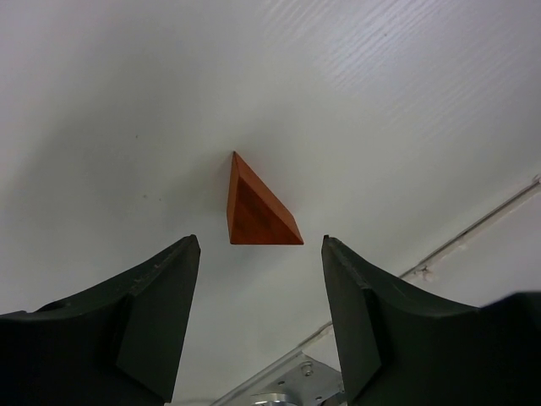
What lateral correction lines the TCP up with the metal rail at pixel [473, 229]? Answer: My estimate is 0.16 m right.
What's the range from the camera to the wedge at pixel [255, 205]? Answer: 0.17 m, roughly.
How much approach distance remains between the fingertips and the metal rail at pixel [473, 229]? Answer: Estimated 0.06 m.
